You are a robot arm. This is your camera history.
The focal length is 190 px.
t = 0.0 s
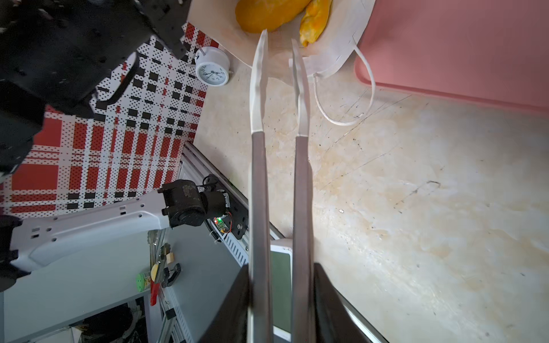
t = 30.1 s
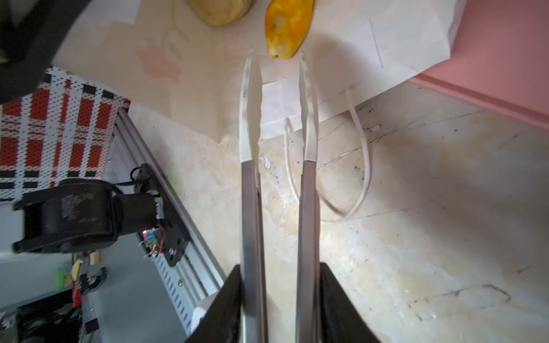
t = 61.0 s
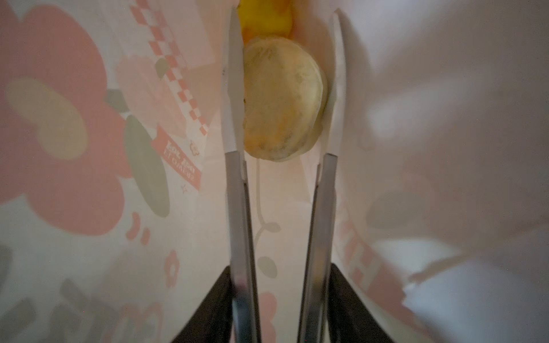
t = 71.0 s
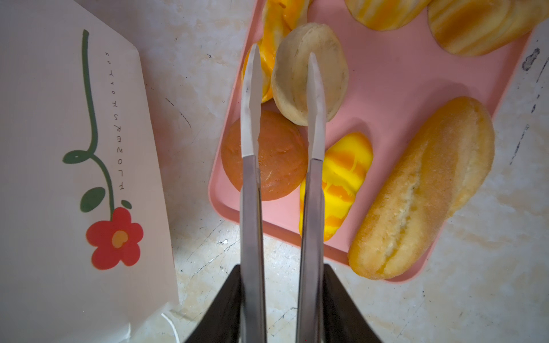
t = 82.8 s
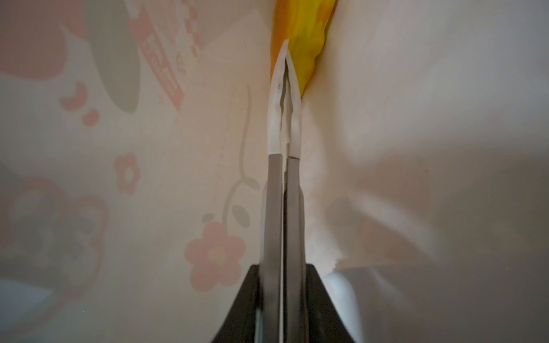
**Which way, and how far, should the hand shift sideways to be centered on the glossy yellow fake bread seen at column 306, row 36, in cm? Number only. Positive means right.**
2.6

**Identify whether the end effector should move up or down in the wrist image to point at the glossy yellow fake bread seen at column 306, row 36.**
up

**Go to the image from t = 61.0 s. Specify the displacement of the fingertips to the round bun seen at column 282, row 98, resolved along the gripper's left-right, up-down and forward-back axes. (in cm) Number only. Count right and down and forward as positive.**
(0.4, -7.0, 5.8)

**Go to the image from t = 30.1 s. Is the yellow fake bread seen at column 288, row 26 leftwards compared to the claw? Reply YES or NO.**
NO.

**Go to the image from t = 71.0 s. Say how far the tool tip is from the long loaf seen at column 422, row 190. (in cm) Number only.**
15.8

